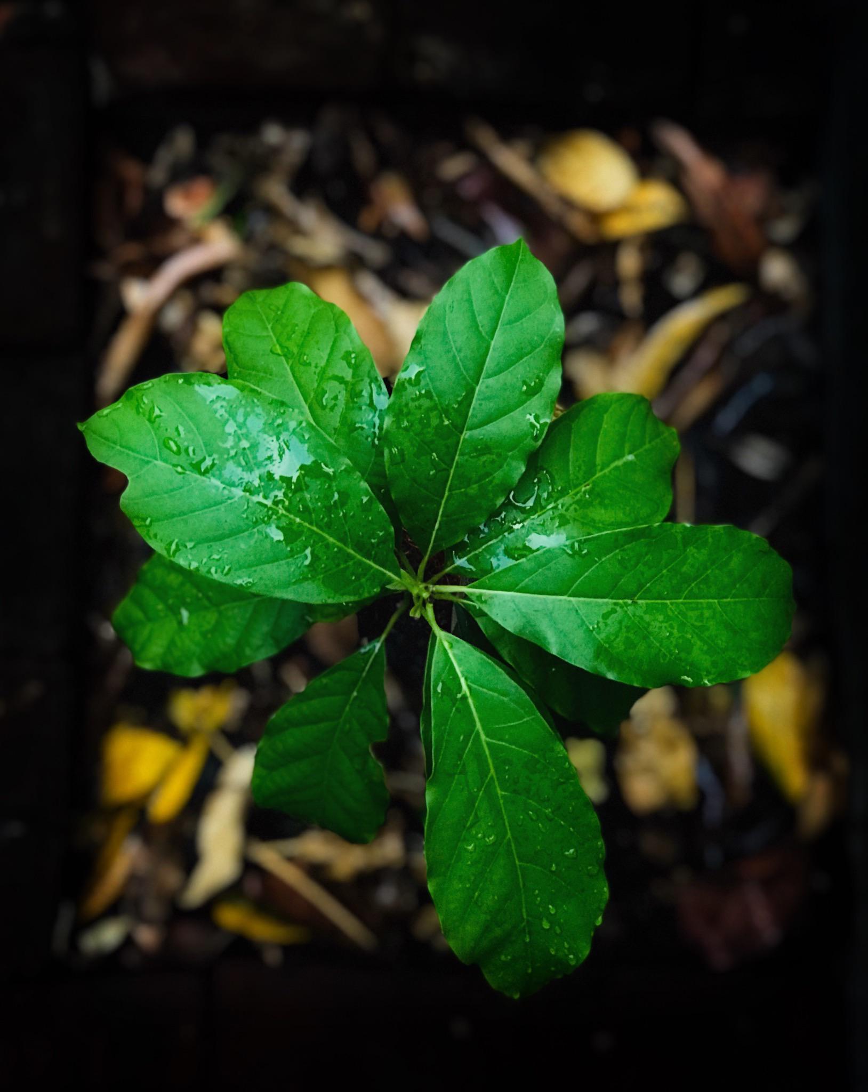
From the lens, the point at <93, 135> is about 56 cm away.
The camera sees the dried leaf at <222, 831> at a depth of 56 cm.
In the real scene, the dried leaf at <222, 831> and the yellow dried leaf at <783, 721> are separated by 26 cm, point to point.
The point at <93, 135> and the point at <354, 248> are 13 cm apart.
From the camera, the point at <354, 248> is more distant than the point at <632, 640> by 23 cm.
